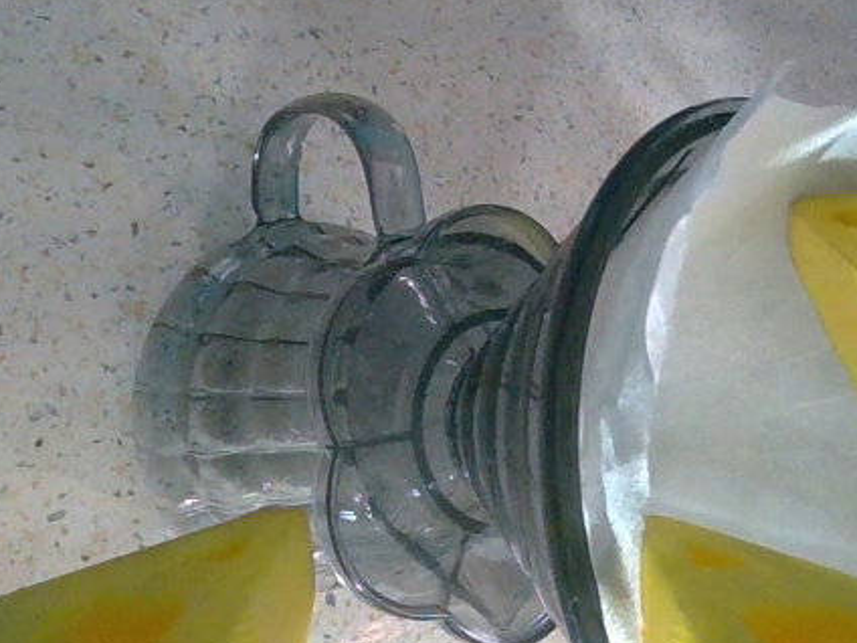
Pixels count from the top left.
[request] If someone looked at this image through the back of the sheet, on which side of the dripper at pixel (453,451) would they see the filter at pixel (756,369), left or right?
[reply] left
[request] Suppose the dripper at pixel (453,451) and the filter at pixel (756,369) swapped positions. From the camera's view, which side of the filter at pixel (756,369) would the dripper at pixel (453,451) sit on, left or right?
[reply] right
